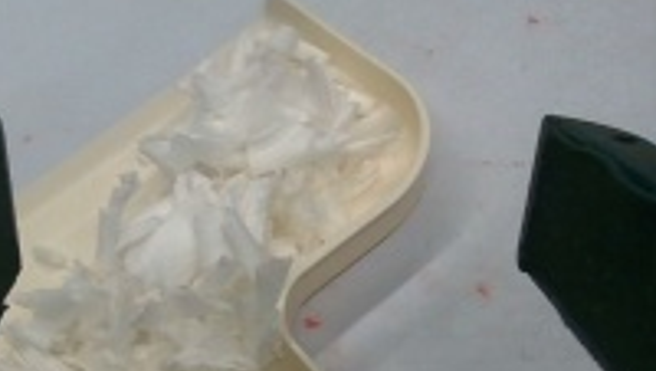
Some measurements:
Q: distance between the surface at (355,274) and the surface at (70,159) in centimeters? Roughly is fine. About 11 cm.
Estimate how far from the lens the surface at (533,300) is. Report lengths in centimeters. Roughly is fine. About 19 cm.
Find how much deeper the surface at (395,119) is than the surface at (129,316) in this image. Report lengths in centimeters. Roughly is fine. About 5 cm.
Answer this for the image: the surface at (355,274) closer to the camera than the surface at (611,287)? No.
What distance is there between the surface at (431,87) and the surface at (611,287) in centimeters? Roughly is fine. About 15 cm.
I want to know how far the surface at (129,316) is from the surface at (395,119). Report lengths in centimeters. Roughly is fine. About 10 cm.
